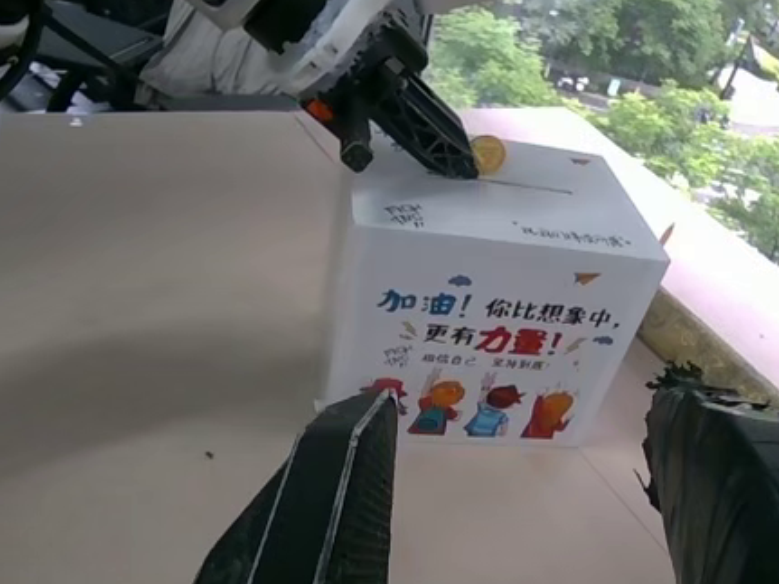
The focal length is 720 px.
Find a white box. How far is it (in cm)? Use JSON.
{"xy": [488, 297], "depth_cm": 38.3}
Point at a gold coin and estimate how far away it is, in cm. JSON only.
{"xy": [488, 150], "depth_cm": 40.8}
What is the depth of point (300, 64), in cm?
31.4
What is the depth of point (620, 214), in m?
0.407
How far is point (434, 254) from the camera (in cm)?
36.4
